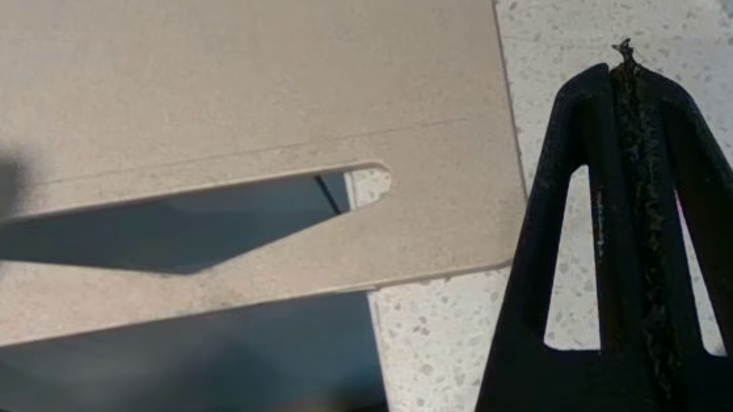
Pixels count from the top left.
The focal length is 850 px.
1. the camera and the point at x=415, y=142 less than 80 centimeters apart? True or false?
true
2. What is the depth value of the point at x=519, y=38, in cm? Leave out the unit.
33.7
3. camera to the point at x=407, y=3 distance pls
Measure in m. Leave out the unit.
0.351
